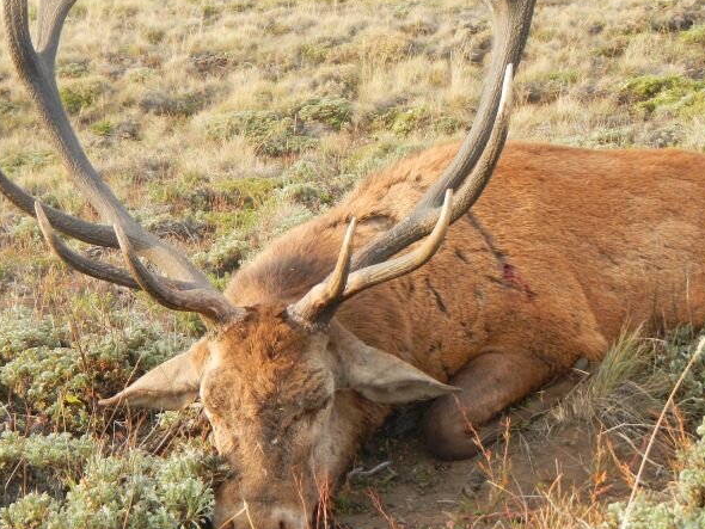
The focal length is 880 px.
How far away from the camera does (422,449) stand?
427 cm

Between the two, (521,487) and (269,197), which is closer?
(521,487)

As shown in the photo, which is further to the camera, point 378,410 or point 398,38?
point 398,38

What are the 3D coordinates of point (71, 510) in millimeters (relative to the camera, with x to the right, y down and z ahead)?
(-1026, 899, 3366)

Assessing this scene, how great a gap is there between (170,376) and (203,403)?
0.36m

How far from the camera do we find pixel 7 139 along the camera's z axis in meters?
12.7

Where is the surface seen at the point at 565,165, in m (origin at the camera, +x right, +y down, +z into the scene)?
(1.24, -0.58, 5.06)

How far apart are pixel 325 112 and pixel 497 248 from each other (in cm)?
774

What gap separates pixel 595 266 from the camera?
4758mm

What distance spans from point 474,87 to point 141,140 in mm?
4658

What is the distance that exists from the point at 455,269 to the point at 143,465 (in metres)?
1.82

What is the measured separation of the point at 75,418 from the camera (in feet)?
14.4

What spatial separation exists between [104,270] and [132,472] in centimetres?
88

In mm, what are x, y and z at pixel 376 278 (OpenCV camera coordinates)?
(104, 59, 3713)

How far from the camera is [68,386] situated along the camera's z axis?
4.52m

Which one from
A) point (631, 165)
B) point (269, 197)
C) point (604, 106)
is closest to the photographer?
point (631, 165)

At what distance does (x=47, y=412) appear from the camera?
14.6 ft

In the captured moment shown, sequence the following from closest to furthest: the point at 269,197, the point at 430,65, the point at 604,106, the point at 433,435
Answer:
the point at 433,435
the point at 269,197
the point at 604,106
the point at 430,65

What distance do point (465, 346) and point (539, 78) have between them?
8.54 metres

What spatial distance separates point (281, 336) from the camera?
366 centimetres

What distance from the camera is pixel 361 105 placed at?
12203 millimetres

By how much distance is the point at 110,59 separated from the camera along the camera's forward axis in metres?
16.1

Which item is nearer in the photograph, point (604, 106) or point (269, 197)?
point (269, 197)
